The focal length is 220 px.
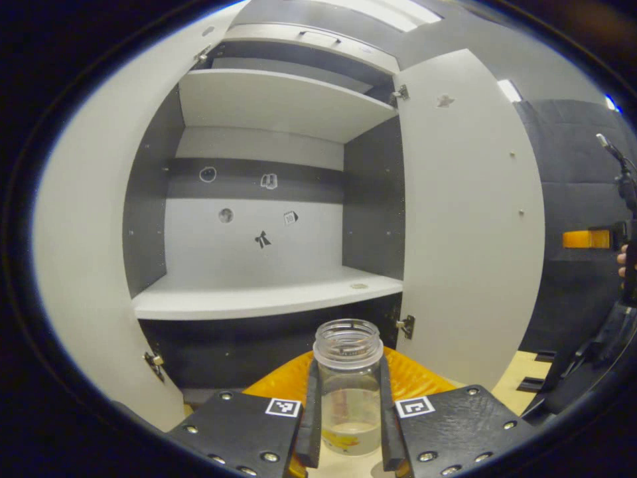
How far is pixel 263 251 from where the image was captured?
557mm

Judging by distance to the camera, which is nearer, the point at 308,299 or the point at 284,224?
the point at 308,299

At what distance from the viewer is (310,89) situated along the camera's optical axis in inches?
13.69

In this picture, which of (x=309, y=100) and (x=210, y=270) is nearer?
(x=309, y=100)

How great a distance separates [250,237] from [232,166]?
0.743 feet

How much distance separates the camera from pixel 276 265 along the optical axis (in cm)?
57.1

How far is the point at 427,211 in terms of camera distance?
0.35 m

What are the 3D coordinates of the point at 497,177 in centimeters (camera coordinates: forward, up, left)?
(21.9, 10.8, -26.3)

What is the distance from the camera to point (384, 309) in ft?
1.48

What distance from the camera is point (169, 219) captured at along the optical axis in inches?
17.84

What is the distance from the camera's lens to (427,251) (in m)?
0.35

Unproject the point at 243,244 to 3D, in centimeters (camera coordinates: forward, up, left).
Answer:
(53.6, -1.6, 19.8)

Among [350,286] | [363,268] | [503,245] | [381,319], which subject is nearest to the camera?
[503,245]

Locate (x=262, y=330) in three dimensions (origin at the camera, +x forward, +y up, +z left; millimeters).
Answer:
(515, -278, 158)

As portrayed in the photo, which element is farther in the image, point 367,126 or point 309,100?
point 367,126

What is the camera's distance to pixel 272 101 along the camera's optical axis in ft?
1.28

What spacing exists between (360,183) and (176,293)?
0.53 m

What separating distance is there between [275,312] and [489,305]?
0.32 meters

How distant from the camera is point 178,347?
15.03 inches

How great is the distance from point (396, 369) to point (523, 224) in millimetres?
275

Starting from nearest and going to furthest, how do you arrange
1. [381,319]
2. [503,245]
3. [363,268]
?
[503,245] → [381,319] → [363,268]

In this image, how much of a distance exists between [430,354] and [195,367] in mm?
499

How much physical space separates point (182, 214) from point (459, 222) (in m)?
0.61
